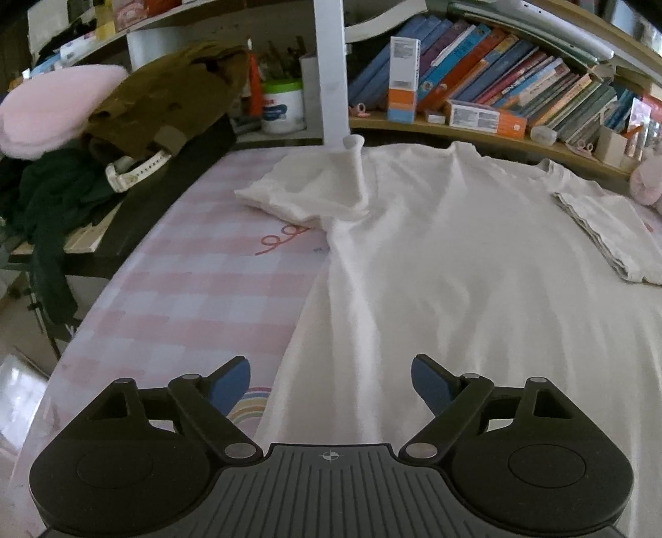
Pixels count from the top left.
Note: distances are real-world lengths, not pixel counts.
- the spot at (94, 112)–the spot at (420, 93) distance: 52.0 cm
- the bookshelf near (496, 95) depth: 42.1 cm
